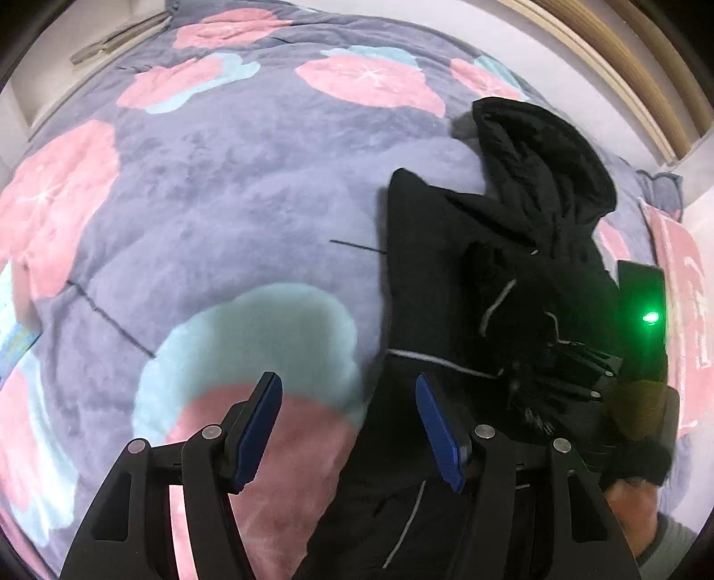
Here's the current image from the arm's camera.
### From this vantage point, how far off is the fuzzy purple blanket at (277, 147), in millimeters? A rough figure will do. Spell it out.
two hundred thirty-seven millimetres

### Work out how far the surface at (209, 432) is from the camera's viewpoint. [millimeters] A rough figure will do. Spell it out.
seventy millimetres

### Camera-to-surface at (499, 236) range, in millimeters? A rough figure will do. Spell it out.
two hundred fifty-two millimetres

